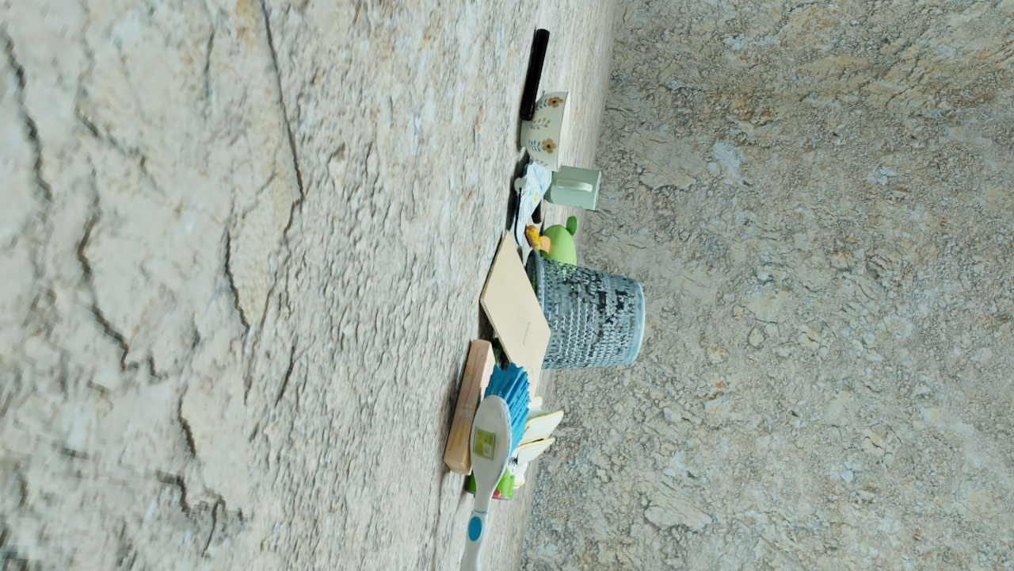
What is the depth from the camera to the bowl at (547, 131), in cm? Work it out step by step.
Edges: (564, 91), (551, 170)
True size across the line of sight ≈ 11.5 cm
Apparent size = √((564 − 551)² + (170 − 91)²) = 80 px
Focal length ≈ 730 px
Depth = focal length × true size ÷ apparent size = 730 × 11.5 ÷ 80 = 104.9 cm
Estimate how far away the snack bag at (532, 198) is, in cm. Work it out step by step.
Edges: (549, 168), (517, 244)
True size across the line of sight ≈ 12.6 cm
Apparent size = √((549 − 517)² + (244 − 168)²) = 82 px
Depth = focal length × true size ÷ apparent size = 730 × 12.6 ÷ 82 = 112.2 cm
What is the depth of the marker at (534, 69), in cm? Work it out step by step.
Edges: (543, 28), (524, 120)
True size across the line of sight ≈ 13.0 cm
Apparent size = √((543 − 524)² + (120 − 28)²) = 94 px
Depth = focal length × true size ÷ apparent size = 730 × 13.0 ÷ 94 = 101.0 cm
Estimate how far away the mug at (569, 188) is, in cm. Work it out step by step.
Edges: (545, 193), (596, 201)
True size across the line of sight ≈ 10.6 cm
Apparent size = √((596 − 545)² + (201 − 193)²) = 52 px
Depth = focal length × true size ÷ apparent size = 730 × 10.6 ÷ 52 = 148.8 cm
